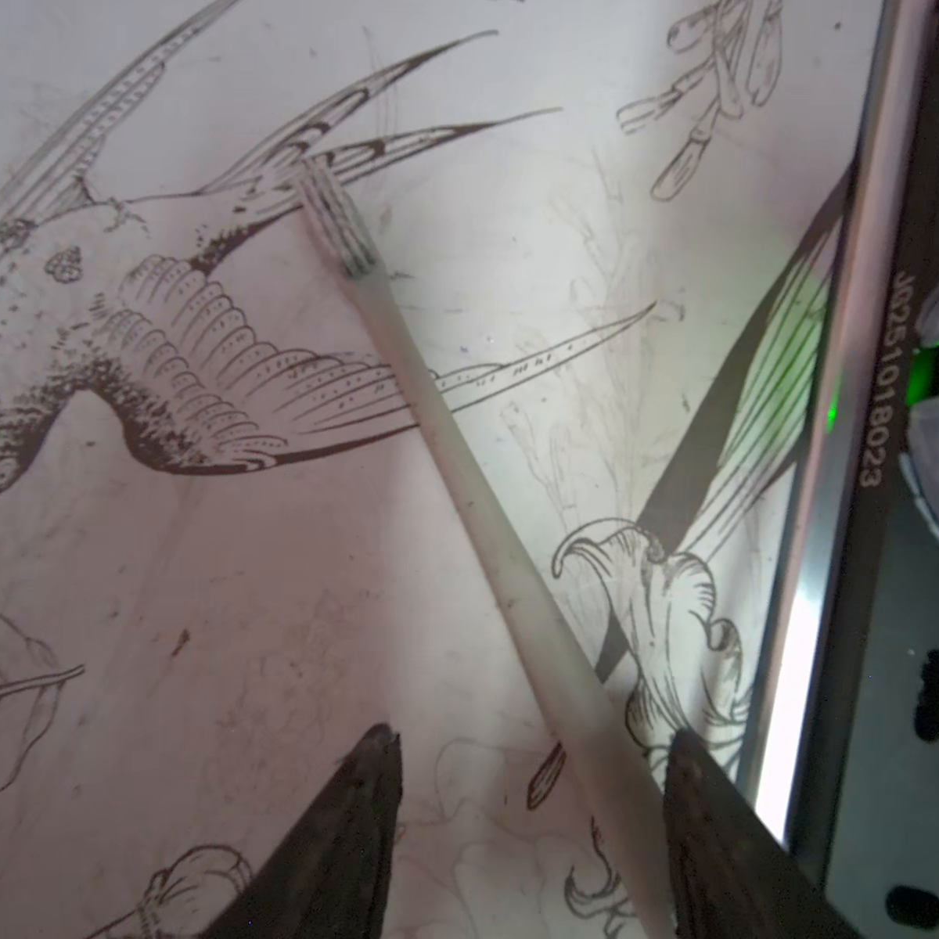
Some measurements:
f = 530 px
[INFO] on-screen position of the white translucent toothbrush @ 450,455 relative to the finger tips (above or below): above
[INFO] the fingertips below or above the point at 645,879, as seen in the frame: above
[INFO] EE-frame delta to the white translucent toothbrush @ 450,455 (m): left by 0.018, then up by 0.038, then forward by 0.038
